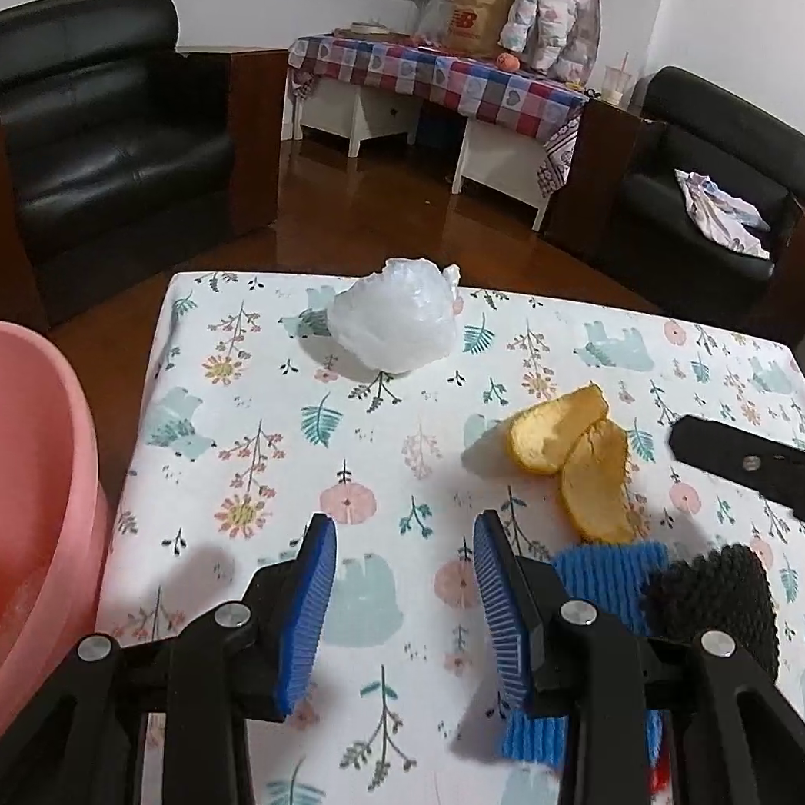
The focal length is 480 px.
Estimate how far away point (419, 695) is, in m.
0.145
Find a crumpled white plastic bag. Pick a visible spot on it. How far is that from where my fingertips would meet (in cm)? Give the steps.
Where the fingertips would meet: pixel (406, 531), depth: about 13.1 cm
Crumpled white plastic bag: pixel (400, 321), depth: about 21.7 cm
Ahead = object depth - fingertip depth = 21.7 - 13.1 = 8.6 cm
Right of the fingertips: about -0.3 cm
Down from the fingertips: about -7.5 cm
Straight-line distance = sqrt(ahead^2 + right^2 + down^2) = sqrt(8.6^2 + (-0.3)^2 + (-7.5)^2) = 11.4 cm
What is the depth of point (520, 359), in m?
0.274
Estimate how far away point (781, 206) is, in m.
1.192
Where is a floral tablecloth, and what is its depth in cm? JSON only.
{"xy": [273, 424], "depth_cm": 21.3}
